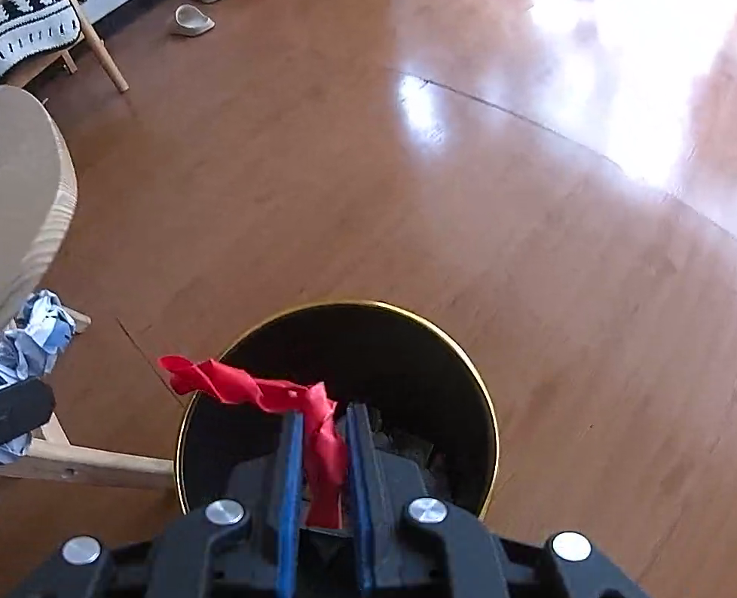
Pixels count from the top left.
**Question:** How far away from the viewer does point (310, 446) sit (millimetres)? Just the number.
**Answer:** 117

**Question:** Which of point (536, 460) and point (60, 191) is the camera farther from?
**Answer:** point (536, 460)

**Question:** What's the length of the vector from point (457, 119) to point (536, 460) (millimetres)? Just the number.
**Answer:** 649

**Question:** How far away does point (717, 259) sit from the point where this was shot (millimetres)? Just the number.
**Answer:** 621

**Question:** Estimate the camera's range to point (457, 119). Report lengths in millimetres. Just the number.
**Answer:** 862

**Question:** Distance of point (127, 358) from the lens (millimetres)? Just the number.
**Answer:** 688

